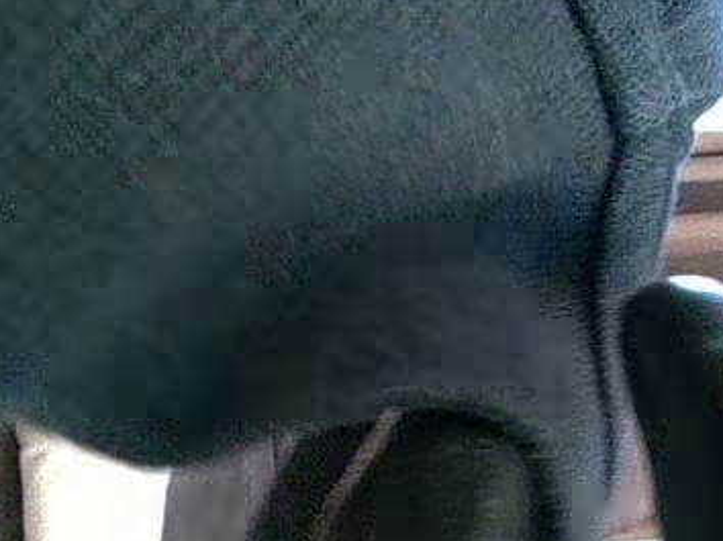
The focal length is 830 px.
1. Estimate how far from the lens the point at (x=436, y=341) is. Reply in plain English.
From the lens, the point at (x=436, y=341) is about 70 millimeters away.
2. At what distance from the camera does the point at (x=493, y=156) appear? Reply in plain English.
In this image, the depth of the point at (x=493, y=156) is roughly 97 millimeters.
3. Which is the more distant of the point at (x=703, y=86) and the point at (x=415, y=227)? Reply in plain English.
Of the point at (x=703, y=86) and the point at (x=415, y=227), the one sitting further away is the point at (x=703, y=86).
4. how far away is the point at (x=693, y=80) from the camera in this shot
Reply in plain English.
The point at (x=693, y=80) sits 109 millimeters from the camera.
